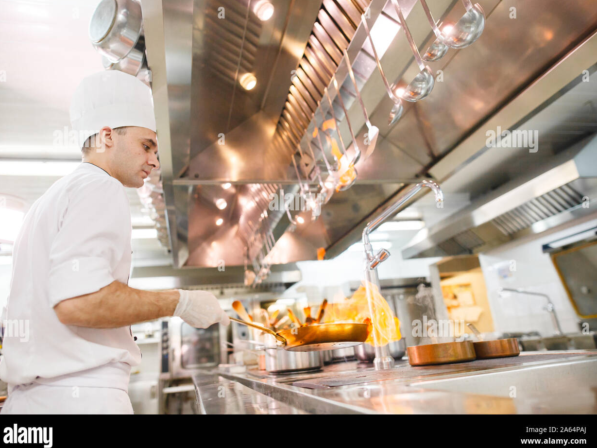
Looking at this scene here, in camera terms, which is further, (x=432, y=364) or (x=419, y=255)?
(x=419, y=255)

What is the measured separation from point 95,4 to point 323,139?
1.48 metres

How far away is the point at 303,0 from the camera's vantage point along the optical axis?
4.35ft

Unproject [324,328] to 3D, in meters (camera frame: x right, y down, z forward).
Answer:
(0.08, 0.33, 1.22)

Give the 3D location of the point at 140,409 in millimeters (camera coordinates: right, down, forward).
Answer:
(-2202, 2591, 5371)

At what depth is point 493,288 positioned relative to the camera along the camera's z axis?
4606 mm

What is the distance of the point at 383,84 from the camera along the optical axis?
1.50 meters

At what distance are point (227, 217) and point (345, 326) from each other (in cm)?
231

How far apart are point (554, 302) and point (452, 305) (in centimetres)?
155

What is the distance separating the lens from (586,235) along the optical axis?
3.41 meters

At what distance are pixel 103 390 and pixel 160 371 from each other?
4951 millimetres

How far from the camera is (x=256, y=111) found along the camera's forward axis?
2119 millimetres

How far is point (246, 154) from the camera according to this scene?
217 centimetres

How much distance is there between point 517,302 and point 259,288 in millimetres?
3333

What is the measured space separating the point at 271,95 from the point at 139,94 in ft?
3.11

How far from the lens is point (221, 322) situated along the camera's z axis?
0.99m

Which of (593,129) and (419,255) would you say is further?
(419,255)

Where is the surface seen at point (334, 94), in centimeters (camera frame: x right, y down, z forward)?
(15, -55, 166)

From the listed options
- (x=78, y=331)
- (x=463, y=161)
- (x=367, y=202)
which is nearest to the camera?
(x=78, y=331)

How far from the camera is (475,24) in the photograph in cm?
96

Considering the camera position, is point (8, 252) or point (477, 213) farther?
point (8, 252)

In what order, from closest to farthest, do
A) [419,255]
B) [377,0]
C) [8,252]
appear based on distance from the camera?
[377,0], [419,255], [8,252]

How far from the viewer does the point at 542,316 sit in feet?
13.6
